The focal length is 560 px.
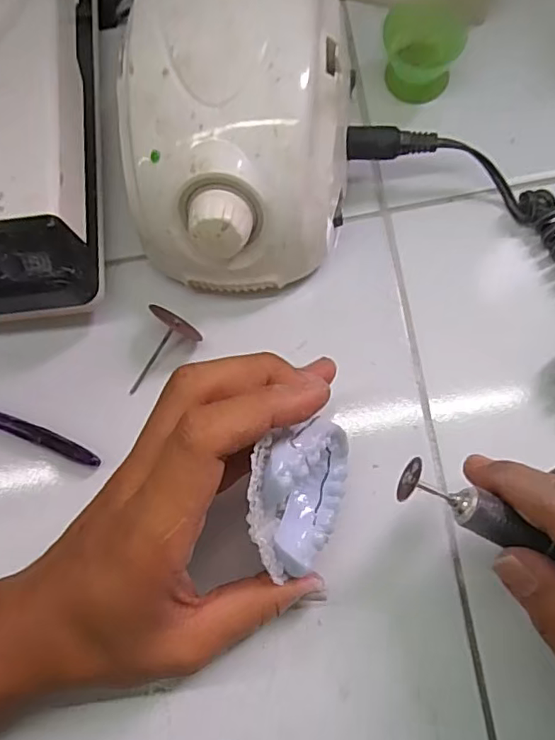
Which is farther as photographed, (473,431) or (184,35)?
(473,431)

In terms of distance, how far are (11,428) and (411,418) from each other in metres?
0.208

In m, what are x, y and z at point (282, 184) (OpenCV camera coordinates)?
(0.003, -0.082, 0.256)

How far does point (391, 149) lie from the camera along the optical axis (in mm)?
289

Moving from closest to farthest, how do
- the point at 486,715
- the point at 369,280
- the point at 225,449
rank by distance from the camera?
1. the point at 225,449
2. the point at 486,715
3. the point at 369,280

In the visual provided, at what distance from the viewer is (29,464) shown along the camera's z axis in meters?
0.373

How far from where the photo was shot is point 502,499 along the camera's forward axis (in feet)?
0.674

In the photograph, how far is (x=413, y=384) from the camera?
286 mm

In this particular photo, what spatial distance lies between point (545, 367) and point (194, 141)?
19.8cm

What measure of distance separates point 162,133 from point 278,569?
19.6 centimetres

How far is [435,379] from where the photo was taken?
286mm

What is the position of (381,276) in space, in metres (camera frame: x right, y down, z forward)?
(0.056, -0.050, 0.303)

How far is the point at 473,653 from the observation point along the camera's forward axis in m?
0.253

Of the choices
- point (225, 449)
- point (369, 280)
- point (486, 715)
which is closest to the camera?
point (225, 449)

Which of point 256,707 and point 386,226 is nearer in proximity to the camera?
point 256,707

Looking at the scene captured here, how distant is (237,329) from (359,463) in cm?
9.6

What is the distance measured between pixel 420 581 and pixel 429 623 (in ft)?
0.065

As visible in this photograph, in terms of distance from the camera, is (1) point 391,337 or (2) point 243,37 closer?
(2) point 243,37

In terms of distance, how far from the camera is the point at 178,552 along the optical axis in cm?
19.9

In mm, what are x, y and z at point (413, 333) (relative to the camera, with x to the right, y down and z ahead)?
(72, -19, 293)

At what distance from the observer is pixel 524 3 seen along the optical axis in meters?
0.330

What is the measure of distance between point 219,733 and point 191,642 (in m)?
0.079

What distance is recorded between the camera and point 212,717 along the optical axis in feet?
0.851
